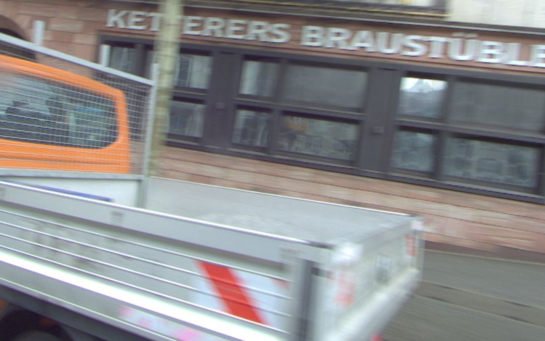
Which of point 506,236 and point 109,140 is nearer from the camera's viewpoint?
point 109,140

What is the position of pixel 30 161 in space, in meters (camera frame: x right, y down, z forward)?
(-1.37, -0.05, 2.60)

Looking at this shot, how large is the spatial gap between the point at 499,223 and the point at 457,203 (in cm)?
76

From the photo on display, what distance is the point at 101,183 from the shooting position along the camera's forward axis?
10.3 ft

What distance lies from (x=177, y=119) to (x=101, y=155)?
870mm

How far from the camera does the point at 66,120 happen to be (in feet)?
9.18

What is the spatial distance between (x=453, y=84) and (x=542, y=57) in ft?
4.96

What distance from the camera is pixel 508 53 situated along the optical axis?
9.63 metres

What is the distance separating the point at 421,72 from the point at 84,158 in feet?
26.6

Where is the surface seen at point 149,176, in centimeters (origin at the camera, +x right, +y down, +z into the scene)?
(-97, 4, 372)

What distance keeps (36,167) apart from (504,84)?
9288mm

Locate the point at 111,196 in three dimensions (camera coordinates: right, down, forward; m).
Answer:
(-1.11, 0.17, 3.25)

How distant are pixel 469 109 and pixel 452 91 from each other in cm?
512

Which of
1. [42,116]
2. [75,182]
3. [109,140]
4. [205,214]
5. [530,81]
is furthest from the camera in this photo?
[530,81]

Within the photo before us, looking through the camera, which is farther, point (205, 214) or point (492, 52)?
point (492, 52)

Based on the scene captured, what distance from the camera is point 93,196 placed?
10.1 ft

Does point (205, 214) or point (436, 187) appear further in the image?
point (436, 187)

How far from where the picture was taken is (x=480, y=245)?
31.9ft

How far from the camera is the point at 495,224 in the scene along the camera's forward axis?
9.69m

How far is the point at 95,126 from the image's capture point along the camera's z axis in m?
3.01

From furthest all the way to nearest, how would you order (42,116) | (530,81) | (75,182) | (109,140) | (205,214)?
(530,81), (205,214), (109,140), (75,182), (42,116)

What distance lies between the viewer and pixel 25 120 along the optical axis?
2.46 metres

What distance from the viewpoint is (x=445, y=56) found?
32.0ft
